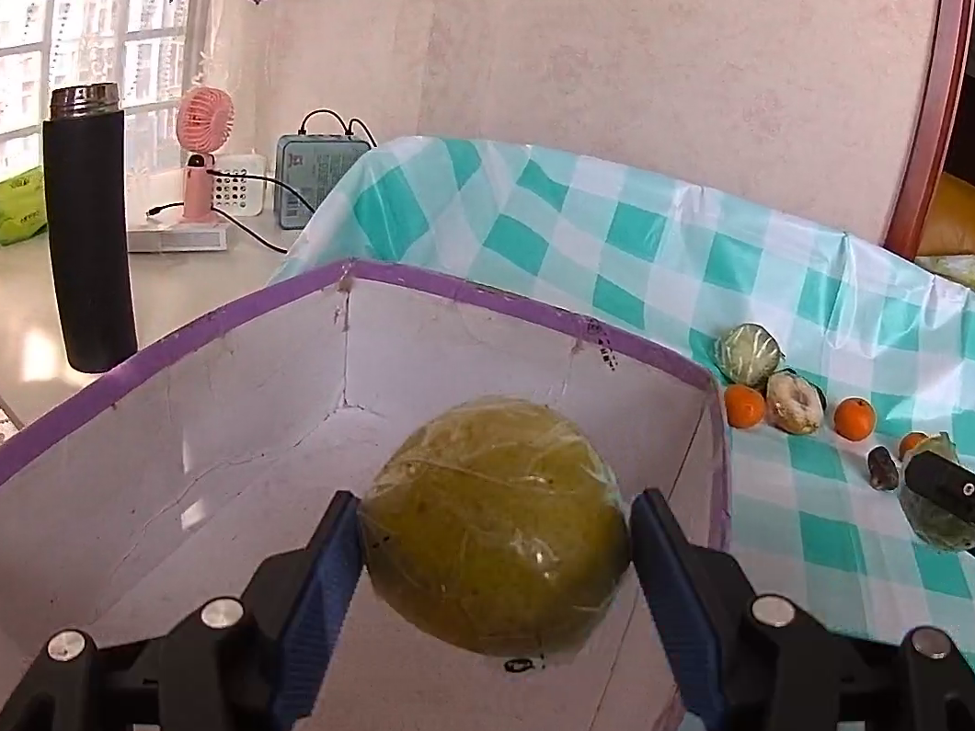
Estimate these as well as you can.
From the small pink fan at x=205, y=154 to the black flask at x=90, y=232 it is 38 cm.
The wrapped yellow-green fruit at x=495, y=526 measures 6 cm across.
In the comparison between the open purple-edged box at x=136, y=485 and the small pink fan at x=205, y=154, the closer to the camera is the open purple-edged box.
